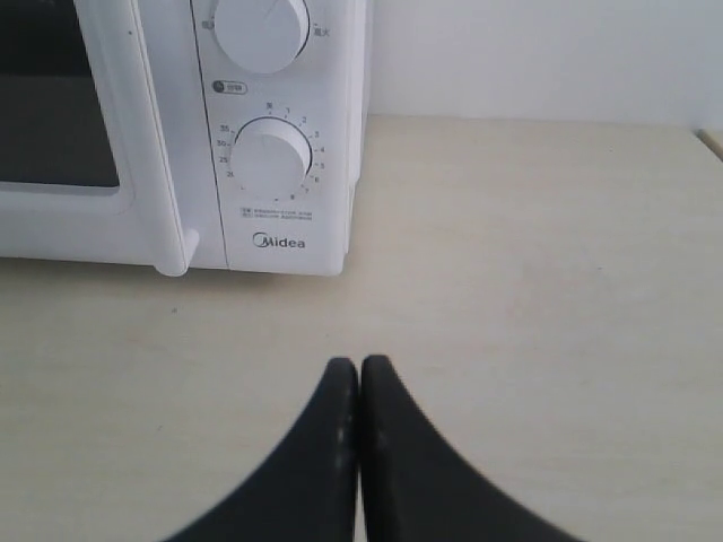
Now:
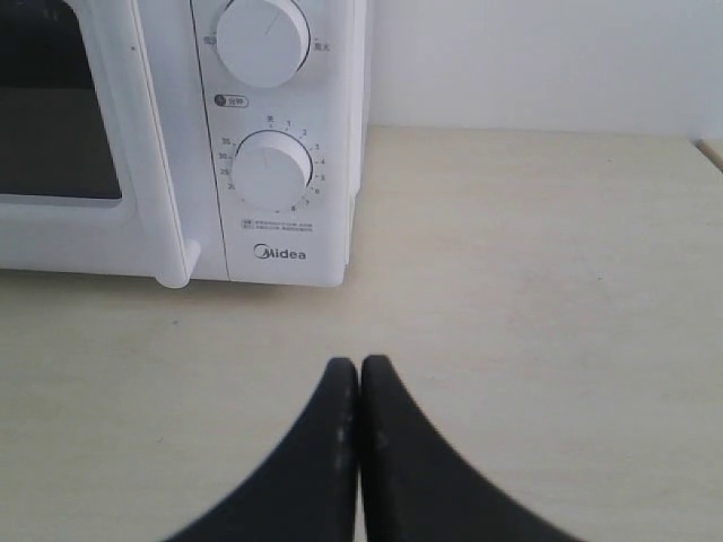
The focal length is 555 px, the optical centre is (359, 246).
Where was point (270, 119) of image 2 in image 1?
[269, 106]
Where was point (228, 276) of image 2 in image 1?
[227, 264]
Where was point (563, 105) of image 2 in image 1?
[564, 95]
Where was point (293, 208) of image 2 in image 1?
[292, 196]
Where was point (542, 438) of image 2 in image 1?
[541, 427]
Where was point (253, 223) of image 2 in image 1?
[252, 211]
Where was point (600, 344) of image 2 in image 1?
[600, 335]
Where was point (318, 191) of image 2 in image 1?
[317, 179]
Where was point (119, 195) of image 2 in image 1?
[116, 183]
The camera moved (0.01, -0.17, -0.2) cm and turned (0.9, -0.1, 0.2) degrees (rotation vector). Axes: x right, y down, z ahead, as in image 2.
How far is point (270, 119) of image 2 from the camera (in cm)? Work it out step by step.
Same point in image 1: (269, 106)
Lens distortion: small
Without the rotation = (269, 106) rotated by (-0.9, 0.1, -0.2) degrees = (270, 116)
Shift in y = 116 - 119 = -3 px, too small to triangulate
Estimated depth: about 32.4 cm
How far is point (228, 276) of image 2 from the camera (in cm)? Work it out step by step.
Same point in image 1: (227, 264)
Lens distortion: small
Without the rotation = (227, 264) rotated by (-0.9, 0.1, -0.2) degrees = (228, 273)
Shift in y = 273 - 276 = -3 px, too small to triangulate
Estimated depth: about 40.0 cm
